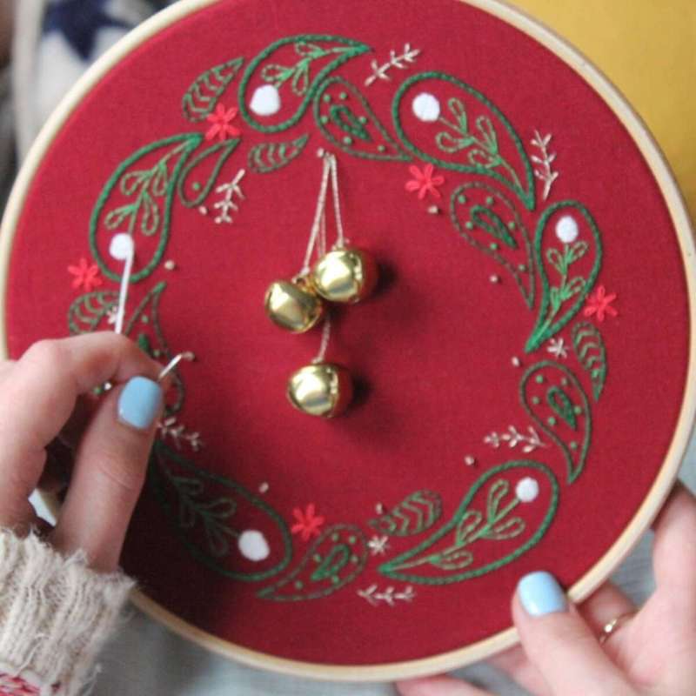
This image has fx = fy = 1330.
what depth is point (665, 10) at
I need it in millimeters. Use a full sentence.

As far as I can tell, point (665, 10) is 404 millimeters from the camera.

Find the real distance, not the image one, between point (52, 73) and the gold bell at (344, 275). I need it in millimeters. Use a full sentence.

The segment joining point (52, 73) and the gold bell at (344, 275) has a length of 174 millimeters.

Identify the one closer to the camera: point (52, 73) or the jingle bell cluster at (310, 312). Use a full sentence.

The nearer to the camera, of point (52, 73) and the jingle bell cluster at (310, 312), is the jingle bell cluster at (310, 312).

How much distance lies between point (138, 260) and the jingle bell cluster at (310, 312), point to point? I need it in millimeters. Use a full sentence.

The real-world distance between point (138, 260) and the jingle bell cluster at (310, 312) is approximately 49 millimeters.

